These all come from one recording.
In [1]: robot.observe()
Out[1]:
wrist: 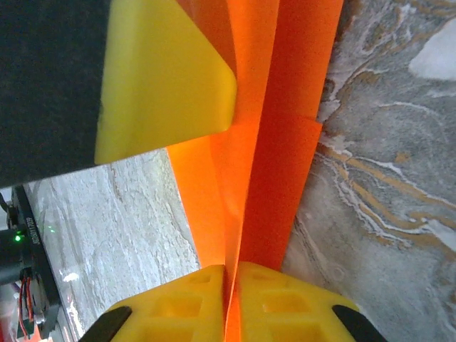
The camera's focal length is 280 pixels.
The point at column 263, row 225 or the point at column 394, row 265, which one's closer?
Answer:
The point at column 394, row 265.
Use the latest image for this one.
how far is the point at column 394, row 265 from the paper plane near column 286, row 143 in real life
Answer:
4 cm.
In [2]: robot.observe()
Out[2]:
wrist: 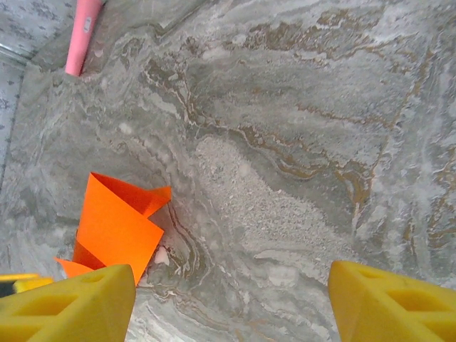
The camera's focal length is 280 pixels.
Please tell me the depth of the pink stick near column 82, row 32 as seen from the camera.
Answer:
46 cm.
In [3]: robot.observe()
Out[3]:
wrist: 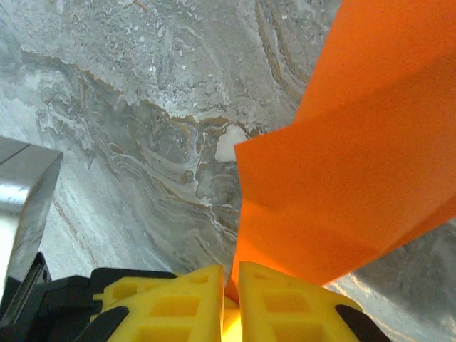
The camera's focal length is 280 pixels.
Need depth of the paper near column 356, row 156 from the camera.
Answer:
9 cm.
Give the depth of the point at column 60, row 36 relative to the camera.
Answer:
20 cm.
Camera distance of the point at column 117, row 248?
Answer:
20 cm.
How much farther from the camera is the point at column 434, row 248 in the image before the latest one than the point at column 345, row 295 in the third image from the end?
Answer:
9 cm.
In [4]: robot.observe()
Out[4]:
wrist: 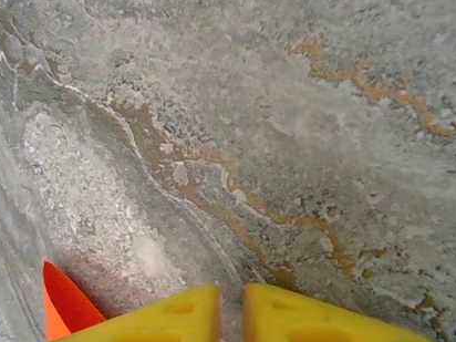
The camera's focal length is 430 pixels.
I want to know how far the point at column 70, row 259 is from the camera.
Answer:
15 cm.
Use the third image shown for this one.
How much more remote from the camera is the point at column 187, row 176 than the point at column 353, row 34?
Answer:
6 cm.
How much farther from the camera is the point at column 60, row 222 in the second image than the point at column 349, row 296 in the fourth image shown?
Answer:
34 cm.
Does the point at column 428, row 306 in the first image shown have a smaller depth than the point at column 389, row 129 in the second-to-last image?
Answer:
Yes.
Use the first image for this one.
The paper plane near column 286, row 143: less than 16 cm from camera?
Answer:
Yes.
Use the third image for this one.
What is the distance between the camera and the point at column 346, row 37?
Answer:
9 cm.
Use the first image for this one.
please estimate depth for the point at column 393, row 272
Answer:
7 cm.
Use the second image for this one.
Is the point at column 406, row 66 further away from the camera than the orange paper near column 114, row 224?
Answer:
No.
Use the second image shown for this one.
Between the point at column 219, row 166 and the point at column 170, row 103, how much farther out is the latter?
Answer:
6 cm.
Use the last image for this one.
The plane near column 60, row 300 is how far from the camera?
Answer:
14 cm.
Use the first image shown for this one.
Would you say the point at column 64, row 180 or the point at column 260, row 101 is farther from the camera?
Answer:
The point at column 64, row 180.
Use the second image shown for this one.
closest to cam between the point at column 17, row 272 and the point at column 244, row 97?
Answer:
The point at column 244, row 97.
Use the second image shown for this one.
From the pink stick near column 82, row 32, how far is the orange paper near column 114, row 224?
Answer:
36 cm.
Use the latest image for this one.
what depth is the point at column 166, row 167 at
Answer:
10 cm.
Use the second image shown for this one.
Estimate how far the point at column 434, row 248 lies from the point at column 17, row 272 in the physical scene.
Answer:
59 cm.
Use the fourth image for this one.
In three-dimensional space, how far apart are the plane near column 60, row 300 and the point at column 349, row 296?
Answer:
9 cm.
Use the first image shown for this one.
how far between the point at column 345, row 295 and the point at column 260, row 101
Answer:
6 cm.
